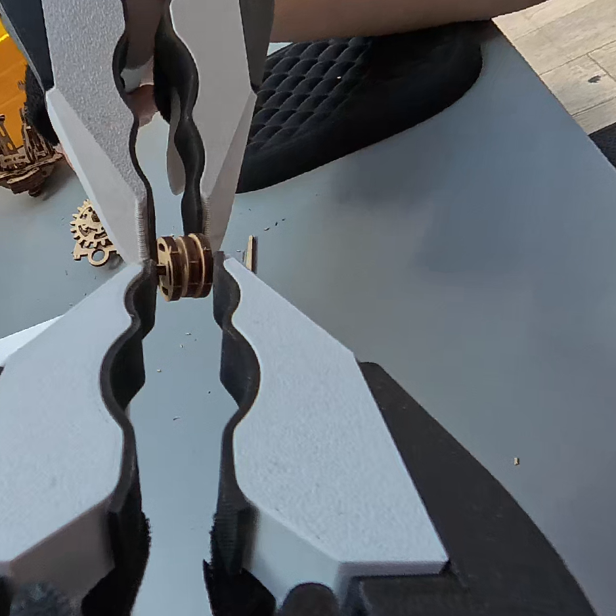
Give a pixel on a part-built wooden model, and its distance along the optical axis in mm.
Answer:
(12, 150), 427 mm

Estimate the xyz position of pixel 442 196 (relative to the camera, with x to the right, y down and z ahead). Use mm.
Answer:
(64, -58, 300)

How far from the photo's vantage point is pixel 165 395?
0.284 meters

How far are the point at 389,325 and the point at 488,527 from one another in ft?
0.633

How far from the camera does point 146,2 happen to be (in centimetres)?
18.4

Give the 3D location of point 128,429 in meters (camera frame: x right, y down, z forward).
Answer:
(-0.028, 0.019, 0.078)

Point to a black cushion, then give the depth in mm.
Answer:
(343, 102), 342 mm

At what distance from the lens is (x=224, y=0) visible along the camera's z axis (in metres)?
0.175

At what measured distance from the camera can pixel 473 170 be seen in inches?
11.92

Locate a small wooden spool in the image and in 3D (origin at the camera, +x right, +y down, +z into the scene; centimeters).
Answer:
(186, 267), at (-3.5, -1.1, 14.4)

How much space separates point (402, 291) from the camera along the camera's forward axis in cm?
27.6

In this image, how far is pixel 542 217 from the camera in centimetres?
27.4

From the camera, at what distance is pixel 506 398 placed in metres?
0.233

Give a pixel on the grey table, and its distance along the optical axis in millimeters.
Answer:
[445,327], 257 millimeters

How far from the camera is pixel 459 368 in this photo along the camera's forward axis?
245 millimetres

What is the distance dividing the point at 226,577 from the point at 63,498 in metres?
0.179
